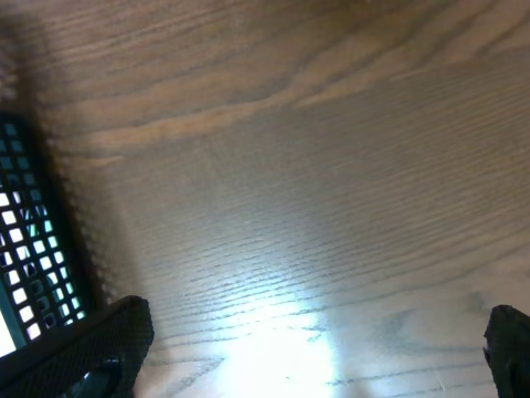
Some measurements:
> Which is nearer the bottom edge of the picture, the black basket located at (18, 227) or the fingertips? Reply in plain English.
The fingertips are closer to the bottom edge than the black basket located at (18, 227).
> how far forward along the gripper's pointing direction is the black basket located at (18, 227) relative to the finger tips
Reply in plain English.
0.132 m from the fingertips.
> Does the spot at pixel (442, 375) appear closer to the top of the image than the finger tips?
No.
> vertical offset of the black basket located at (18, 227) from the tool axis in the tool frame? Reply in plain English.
Move the gripper 0.044 m down.
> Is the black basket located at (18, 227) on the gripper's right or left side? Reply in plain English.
The answer is left.
